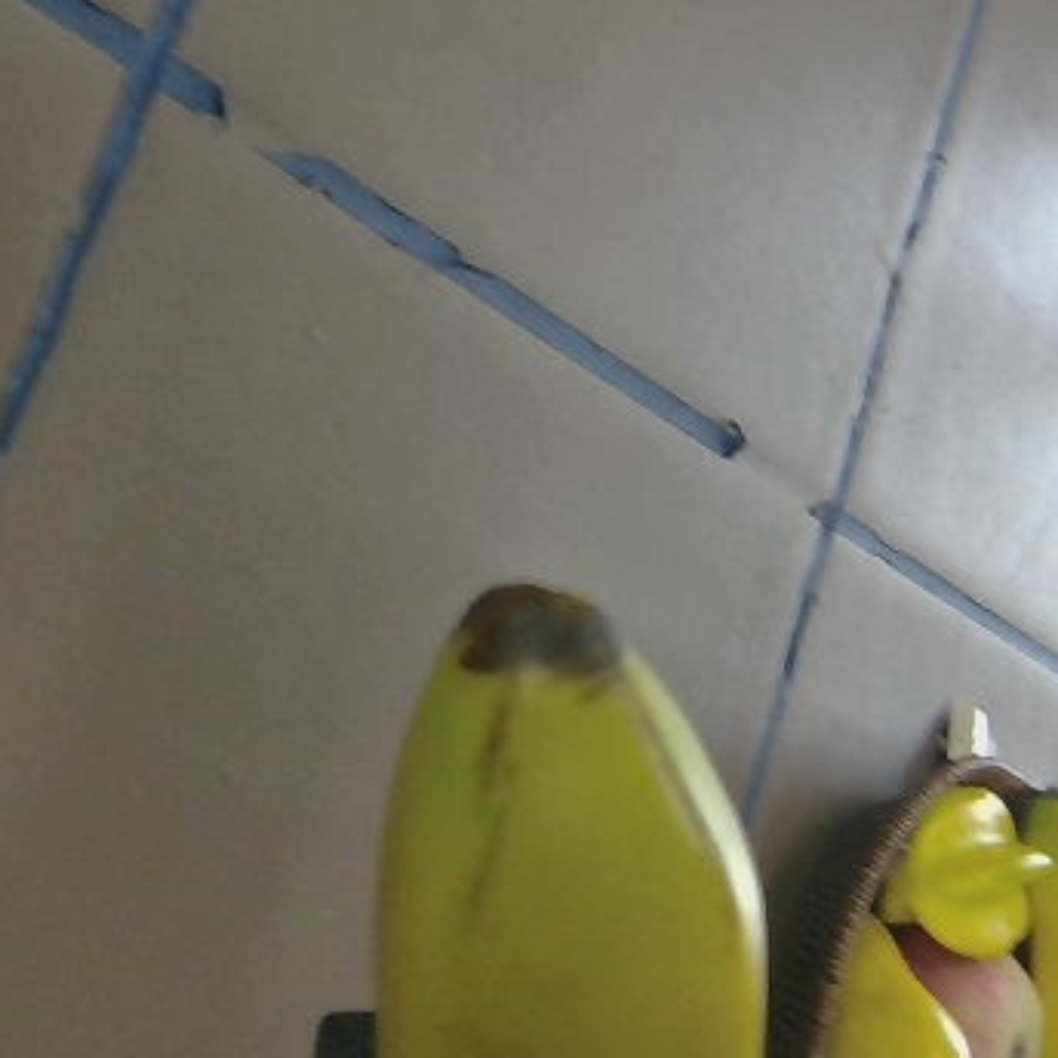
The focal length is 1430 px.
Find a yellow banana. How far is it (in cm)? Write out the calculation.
Location: (570, 887)
Edges: (389, 821), (736, 821)
Size in pixels = 736 − 389 = 347 px
True size ≈ 4.5 cm
Depth = focal length × true size ÷ size in pixels = 1430 × 4.5 ÷ 347 = 18.5 cm
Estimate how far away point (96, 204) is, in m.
0.353
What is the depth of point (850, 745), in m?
0.668
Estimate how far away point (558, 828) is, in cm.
17.2
